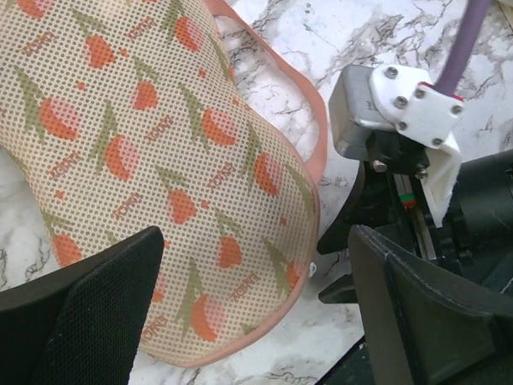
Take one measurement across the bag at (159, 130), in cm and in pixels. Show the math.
True size ≈ 22.4 cm
Edges: (37, 201), (281, 60)
Size in pixels = sqrt((281 - 37)^2 + (201 - 60)^2) = 282 px
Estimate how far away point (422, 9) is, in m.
0.385
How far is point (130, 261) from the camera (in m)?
0.115
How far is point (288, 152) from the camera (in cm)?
26.7
